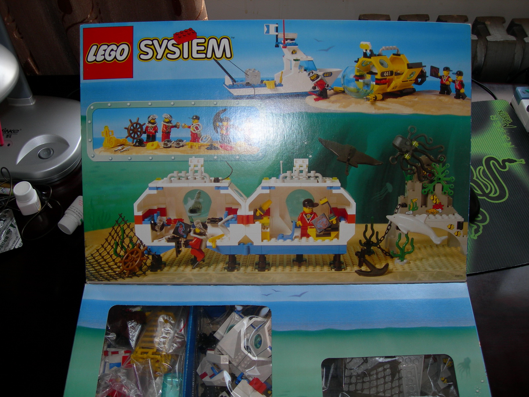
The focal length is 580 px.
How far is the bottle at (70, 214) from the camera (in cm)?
76.8
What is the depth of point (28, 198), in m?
0.754
